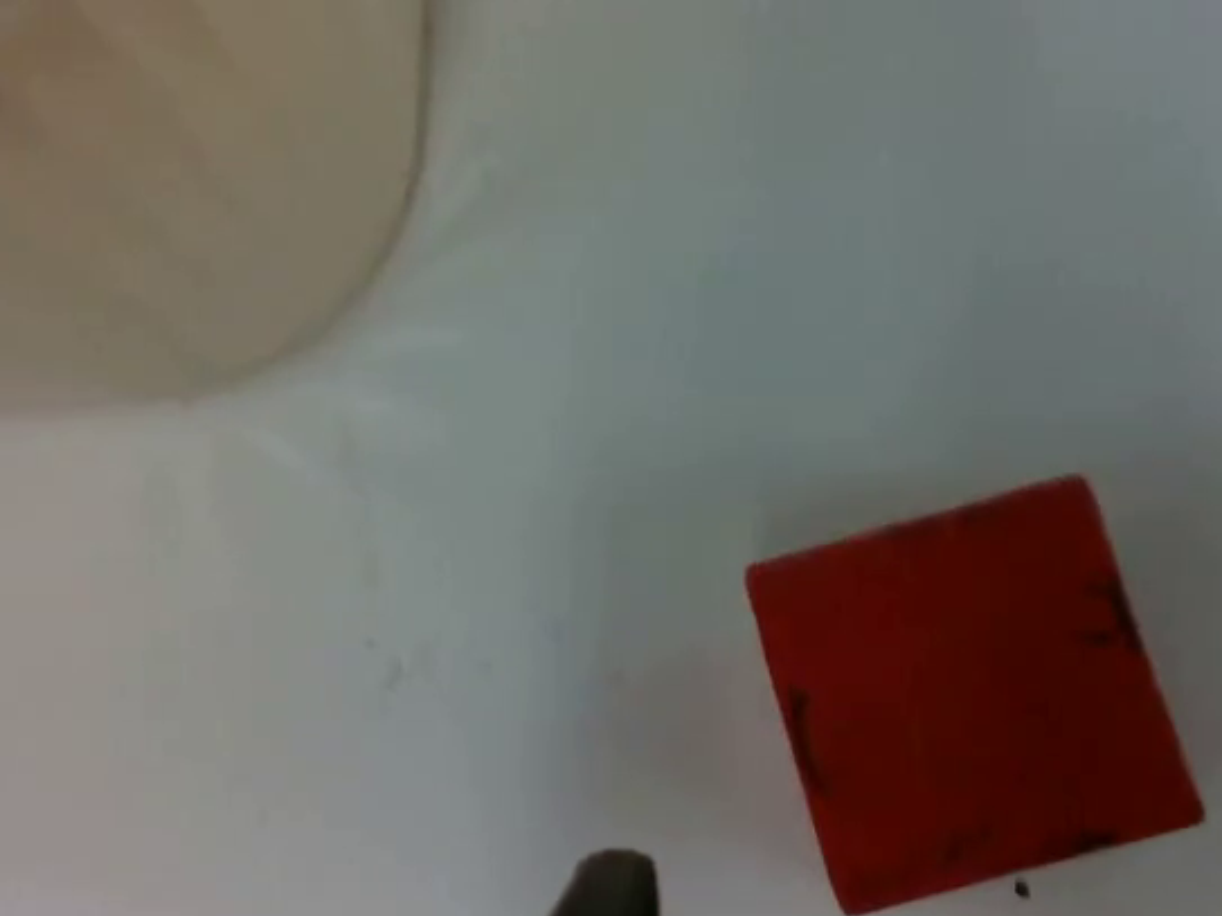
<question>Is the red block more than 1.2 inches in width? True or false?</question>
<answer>true</answer>
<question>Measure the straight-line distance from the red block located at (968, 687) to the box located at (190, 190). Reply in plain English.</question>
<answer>The estimated distance from the box to the red block is 5.0 inches.</answer>
